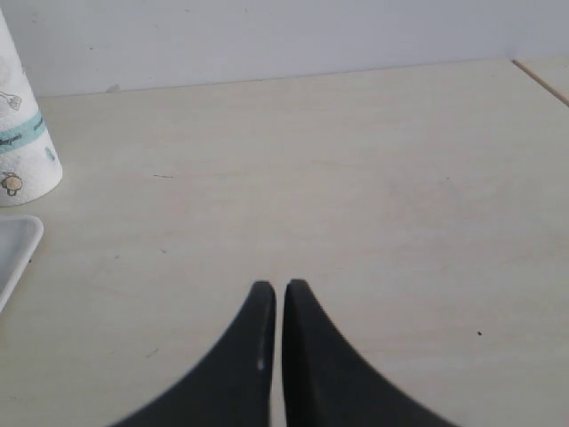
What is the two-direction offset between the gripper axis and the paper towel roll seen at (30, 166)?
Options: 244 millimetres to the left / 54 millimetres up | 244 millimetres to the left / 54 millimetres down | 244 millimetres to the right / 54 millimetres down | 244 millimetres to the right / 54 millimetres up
244 millimetres to the left / 54 millimetres down
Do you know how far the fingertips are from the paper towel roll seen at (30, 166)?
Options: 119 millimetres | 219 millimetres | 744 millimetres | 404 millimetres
404 millimetres
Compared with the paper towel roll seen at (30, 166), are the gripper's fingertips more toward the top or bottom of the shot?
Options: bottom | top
bottom
